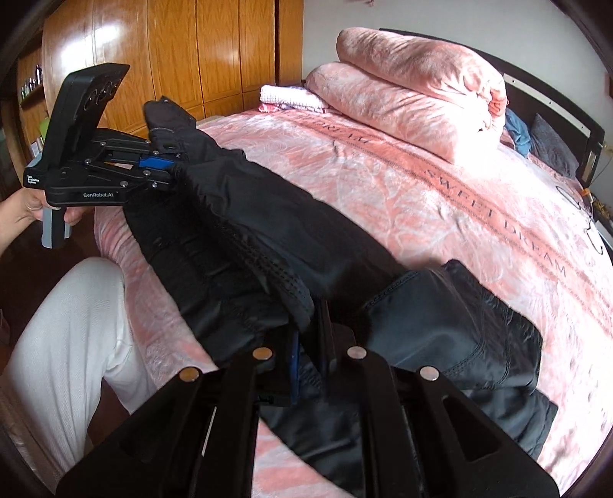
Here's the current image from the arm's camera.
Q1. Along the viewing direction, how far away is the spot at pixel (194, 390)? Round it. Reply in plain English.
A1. The spot at pixel (194, 390) lies at roughly 6 cm from the camera.

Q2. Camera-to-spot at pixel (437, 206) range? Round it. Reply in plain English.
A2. From the viewpoint of this photo, the spot at pixel (437, 206) is 35 cm away.

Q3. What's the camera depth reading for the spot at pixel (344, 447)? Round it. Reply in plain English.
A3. Looking through the camera, the spot at pixel (344, 447) is about 13 cm away.

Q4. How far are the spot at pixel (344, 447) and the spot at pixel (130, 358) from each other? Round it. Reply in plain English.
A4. The 3D distance between the spot at pixel (344, 447) and the spot at pixel (130, 358) comes to 21 cm.

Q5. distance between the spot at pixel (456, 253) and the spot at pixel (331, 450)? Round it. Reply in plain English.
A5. Going straight from the spot at pixel (456, 253) to the spot at pixel (331, 450) covers 28 cm.

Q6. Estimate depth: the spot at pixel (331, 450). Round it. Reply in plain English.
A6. In this image, the depth of the spot at pixel (331, 450) is roughly 13 cm.

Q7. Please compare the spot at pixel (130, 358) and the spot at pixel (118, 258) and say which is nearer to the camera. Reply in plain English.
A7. In this photo, of the spot at pixel (130, 358) and the spot at pixel (118, 258), the one closer to the camera is the spot at pixel (130, 358).

